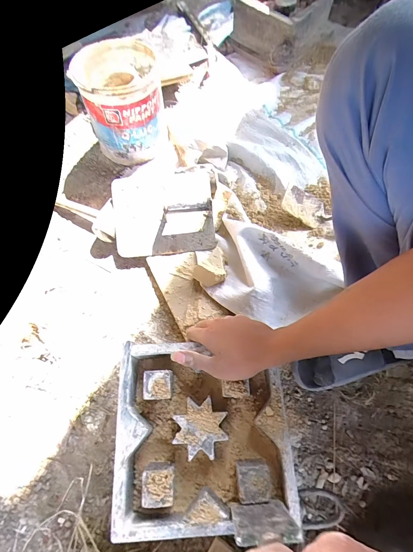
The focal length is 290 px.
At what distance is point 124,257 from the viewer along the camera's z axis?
620 mm

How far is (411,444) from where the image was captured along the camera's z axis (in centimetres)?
47.9

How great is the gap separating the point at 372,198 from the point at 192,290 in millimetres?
357

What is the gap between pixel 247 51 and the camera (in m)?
0.834

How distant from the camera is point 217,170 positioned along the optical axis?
0.691m

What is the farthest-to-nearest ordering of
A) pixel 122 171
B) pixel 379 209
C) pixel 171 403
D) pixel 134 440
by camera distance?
pixel 122 171 > pixel 171 403 > pixel 134 440 > pixel 379 209

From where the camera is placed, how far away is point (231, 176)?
0.706 m

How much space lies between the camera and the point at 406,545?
15.78 inches

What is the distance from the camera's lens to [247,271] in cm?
55.0

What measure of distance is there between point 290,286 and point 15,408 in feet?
1.824

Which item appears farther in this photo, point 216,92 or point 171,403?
point 216,92

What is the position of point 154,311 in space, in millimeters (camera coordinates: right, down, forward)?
(-106, 73, 584)

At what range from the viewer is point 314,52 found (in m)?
0.847

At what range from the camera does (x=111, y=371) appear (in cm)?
53.9

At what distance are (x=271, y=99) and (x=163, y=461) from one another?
887 mm

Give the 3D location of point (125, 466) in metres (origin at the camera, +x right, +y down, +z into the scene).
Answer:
(-0.103, 0.243, 0.368)

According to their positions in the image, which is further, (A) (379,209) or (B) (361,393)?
(B) (361,393)

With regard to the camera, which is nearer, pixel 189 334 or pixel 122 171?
pixel 189 334

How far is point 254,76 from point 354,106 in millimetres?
720

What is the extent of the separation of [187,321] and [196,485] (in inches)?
10.09

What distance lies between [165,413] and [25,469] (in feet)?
0.927

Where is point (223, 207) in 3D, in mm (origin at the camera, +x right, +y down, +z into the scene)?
(40, -158, 668)

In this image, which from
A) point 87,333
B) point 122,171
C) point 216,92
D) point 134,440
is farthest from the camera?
point 216,92
